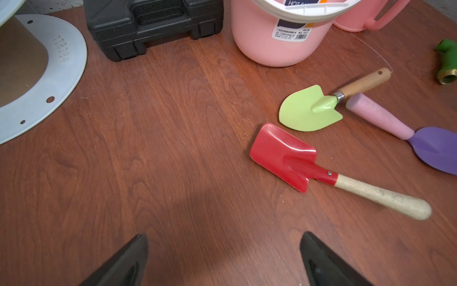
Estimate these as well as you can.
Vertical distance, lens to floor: 22.2cm
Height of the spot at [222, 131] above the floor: 0.0cm
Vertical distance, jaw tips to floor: 11.5cm
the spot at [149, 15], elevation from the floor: 4.0cm
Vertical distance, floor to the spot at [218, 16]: 3.2cm
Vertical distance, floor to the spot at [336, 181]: 1.8cm
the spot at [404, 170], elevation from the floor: 0.0cm
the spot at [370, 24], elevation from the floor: 2.4cm
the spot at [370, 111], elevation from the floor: 2.9cm
